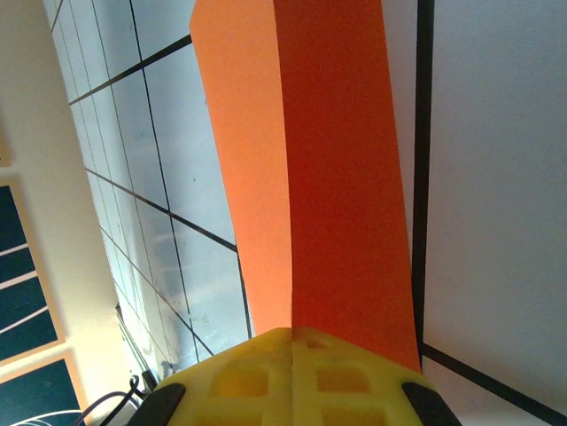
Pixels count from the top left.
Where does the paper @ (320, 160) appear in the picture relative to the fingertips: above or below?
Above.

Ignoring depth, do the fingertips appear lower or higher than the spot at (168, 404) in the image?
Higher.

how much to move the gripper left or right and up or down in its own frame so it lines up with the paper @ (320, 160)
0.7 cm to the right, 4.6 cm up.

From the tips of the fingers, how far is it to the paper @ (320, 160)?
About 4.9 cm.

